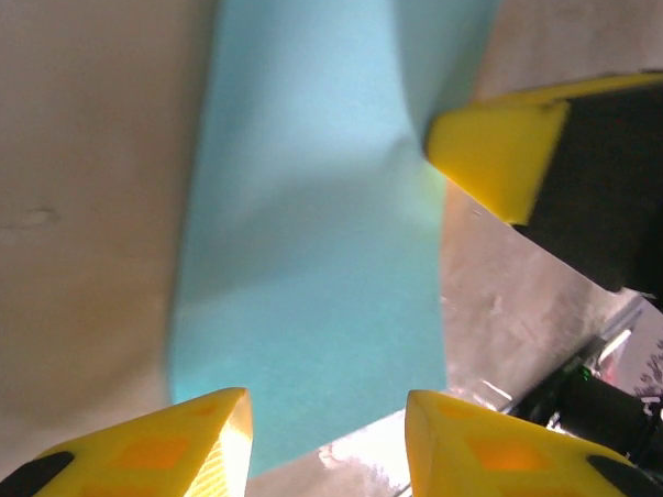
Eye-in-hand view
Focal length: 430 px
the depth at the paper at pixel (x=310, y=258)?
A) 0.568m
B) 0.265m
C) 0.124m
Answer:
C)
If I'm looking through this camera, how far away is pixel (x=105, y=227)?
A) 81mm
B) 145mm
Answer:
A)
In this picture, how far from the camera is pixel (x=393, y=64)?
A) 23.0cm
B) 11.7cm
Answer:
B)
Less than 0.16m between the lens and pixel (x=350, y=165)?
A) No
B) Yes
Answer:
B)
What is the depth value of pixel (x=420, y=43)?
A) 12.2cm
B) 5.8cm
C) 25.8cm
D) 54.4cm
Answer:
A)
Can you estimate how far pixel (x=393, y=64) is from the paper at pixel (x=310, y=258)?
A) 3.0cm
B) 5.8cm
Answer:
B)
